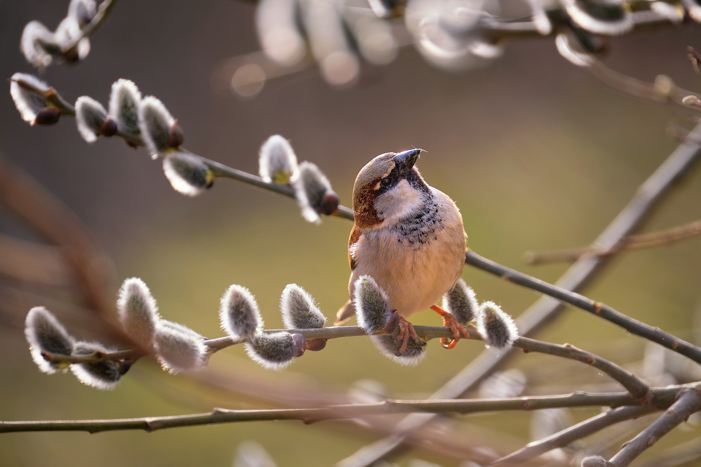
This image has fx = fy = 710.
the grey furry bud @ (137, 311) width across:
14 mm
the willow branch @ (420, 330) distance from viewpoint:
274 mm
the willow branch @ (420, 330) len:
226 mm
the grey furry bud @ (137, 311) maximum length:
25 mm
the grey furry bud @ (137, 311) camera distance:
249 mm
